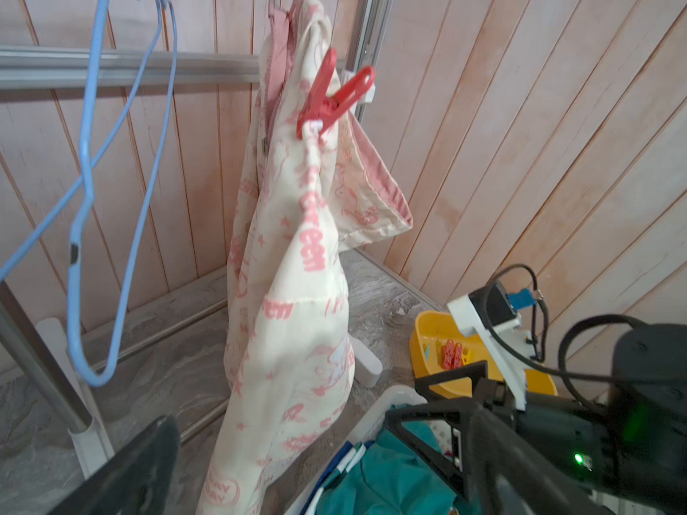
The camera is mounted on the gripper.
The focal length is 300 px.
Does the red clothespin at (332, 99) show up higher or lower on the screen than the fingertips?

Higher.

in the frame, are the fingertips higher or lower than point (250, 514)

Higher.

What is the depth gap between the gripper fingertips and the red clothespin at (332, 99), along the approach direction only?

Approximately 13.1 centimeters.

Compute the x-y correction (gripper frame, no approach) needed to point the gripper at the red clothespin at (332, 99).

Right: 0.6 centimeters, up: 8.6 centimeters.

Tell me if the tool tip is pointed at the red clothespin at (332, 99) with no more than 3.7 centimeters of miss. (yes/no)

no

